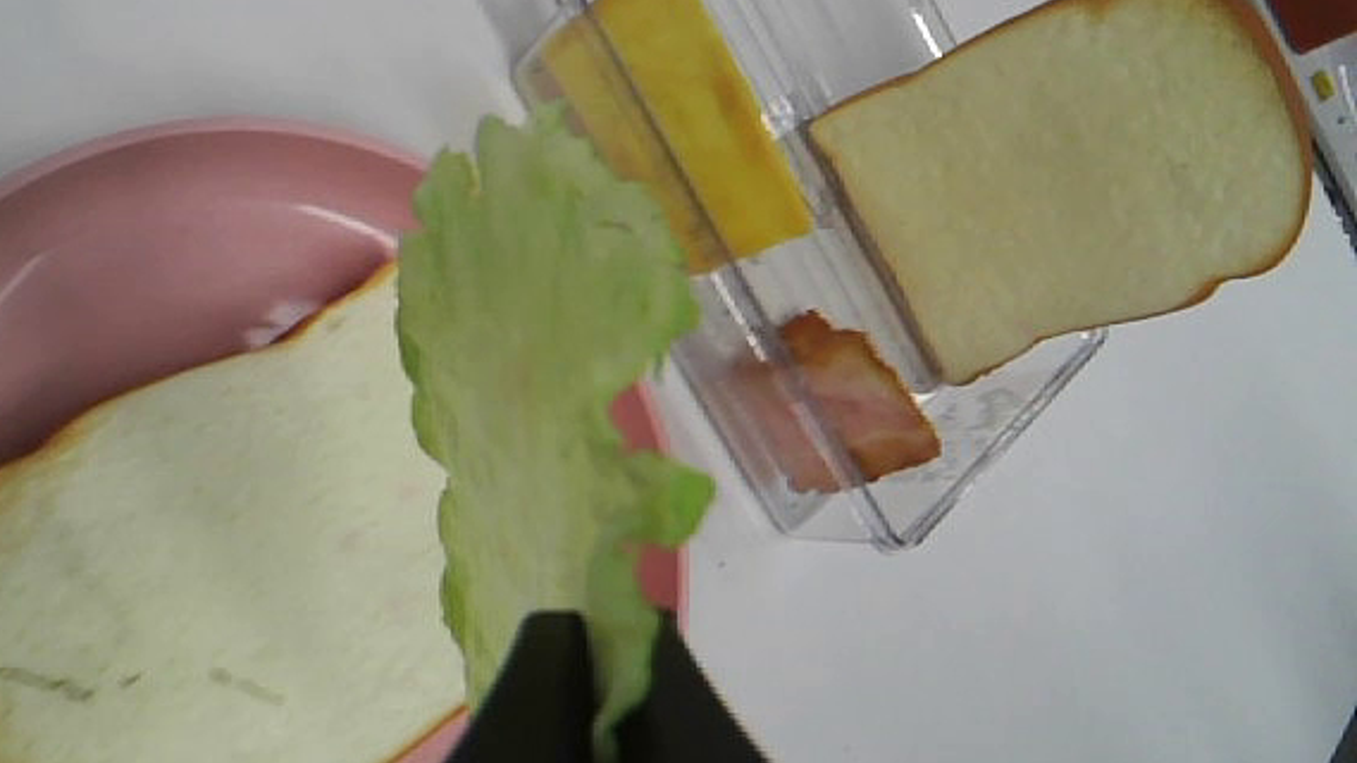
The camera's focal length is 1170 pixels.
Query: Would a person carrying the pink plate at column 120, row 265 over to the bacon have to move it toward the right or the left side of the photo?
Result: Right.
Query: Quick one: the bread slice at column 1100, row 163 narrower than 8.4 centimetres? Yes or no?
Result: No.
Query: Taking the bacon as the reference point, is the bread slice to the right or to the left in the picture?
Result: Right.
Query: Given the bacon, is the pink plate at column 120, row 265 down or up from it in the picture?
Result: Up.
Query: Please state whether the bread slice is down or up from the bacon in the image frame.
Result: Up.
